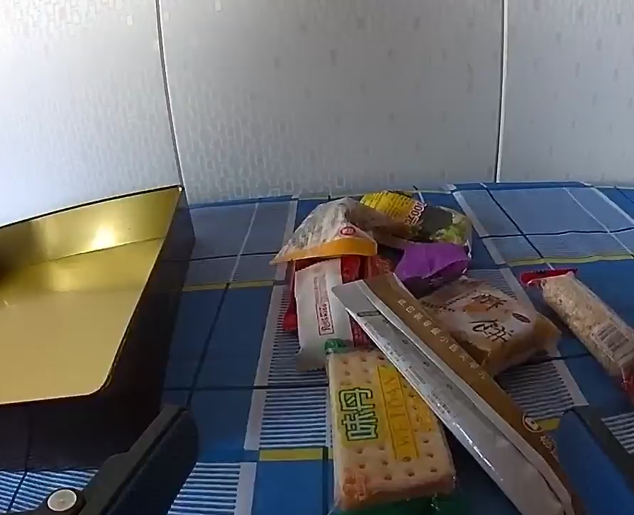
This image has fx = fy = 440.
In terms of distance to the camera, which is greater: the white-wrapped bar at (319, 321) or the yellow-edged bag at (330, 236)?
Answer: The yellow-edged bag
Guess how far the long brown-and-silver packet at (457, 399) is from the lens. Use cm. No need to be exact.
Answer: 18 cm
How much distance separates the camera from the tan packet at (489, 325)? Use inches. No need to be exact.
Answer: 9 in
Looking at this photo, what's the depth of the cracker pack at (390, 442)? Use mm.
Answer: 178 mm
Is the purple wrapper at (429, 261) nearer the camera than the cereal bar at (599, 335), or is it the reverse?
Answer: The cereal bar
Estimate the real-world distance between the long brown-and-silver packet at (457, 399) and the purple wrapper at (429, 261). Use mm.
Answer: 116 mm
